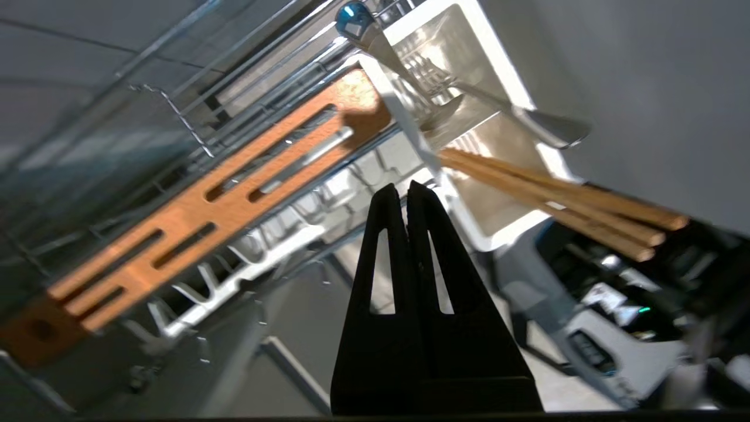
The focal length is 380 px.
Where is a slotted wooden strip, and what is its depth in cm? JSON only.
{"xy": [68, 312], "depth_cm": 32.4}
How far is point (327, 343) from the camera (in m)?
0.583
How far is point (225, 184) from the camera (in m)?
0.282
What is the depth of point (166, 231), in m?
0.294
